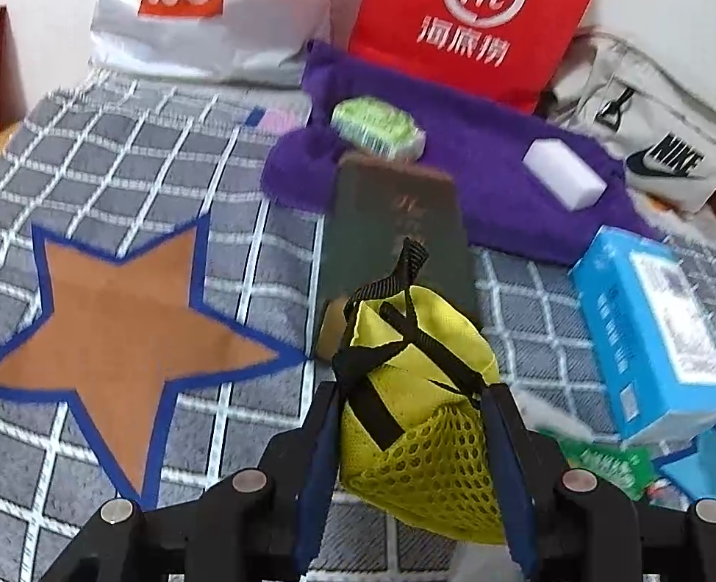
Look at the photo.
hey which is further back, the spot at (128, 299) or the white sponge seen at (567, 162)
I'd go with the white sponge seen at (567, 162).
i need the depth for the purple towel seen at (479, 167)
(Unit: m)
0.410 m or so.
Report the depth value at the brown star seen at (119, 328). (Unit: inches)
Approximately 8.9 in.
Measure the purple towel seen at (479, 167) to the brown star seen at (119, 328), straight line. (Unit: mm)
~339 mm
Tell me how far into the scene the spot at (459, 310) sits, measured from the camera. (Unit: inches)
8.4 in.
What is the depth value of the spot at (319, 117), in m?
The depth is 0.339 m.
